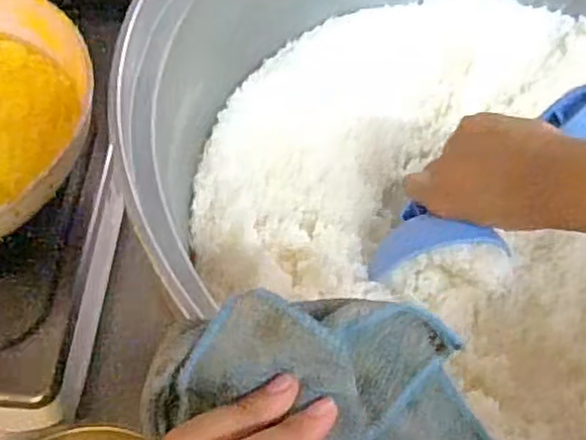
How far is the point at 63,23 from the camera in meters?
0.645

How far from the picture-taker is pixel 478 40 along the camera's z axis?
585 millimetres

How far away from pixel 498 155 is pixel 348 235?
0.122 metres

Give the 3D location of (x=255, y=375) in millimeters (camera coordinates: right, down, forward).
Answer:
(-14, 59, 264)

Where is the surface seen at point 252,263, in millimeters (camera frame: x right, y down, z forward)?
(-25, 27, 430)

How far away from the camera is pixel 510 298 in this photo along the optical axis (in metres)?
0.520

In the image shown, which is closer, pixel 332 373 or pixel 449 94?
pixel 332 373

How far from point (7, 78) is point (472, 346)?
1.553 feet

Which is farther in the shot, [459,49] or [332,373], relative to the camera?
[459,49]

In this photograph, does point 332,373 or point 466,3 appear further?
point 466,3

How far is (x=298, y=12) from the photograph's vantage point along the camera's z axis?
539 millimetres

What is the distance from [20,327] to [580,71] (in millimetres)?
494

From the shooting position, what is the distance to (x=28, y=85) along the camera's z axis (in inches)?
25.37

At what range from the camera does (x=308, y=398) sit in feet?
0.862

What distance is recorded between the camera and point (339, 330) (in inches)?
10.33

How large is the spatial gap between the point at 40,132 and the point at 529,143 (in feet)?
1.370

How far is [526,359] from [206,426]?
0.297 metres

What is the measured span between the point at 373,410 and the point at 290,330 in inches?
1.82

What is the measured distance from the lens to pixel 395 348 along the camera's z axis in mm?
288

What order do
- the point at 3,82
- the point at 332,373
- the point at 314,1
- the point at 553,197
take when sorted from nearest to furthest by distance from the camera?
the point at 332,373, the point at 553,197, the point at 314,1, the point at 3,82

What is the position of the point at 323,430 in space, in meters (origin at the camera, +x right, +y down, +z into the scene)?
(0.011, 0.077, 0.252)

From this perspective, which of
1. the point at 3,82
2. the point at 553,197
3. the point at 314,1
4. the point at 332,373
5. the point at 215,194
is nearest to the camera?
the point at 332,373

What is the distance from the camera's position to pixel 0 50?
0.662 m
